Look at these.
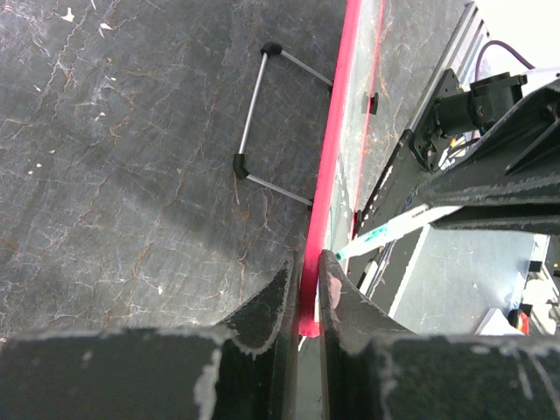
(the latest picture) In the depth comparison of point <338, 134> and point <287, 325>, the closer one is point <287, 325>.
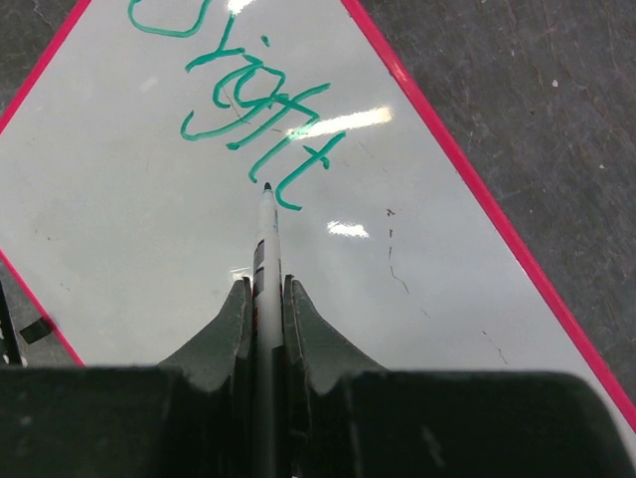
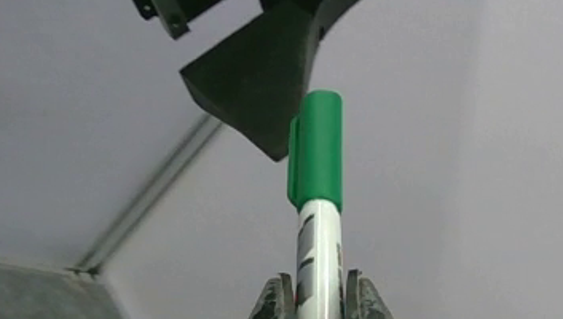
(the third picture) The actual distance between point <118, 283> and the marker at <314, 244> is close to 0.972 m.
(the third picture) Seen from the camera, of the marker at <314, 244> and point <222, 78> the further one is point <222, 78>.
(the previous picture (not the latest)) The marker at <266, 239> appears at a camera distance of 0.149 m.
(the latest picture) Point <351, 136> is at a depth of 0.912 m.
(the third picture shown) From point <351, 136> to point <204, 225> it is 0.258 m.
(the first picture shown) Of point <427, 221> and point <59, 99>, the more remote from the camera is point <59, 99>.
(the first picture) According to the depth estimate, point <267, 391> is 0.054 m from the camera.
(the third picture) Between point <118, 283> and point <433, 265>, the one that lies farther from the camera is point <118, 283>.
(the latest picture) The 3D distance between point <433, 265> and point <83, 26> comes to 0.495 m.
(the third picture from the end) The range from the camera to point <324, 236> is 0.138 m.
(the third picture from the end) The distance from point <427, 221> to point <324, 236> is 0.068 m.
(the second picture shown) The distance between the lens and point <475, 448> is 0.031 m.
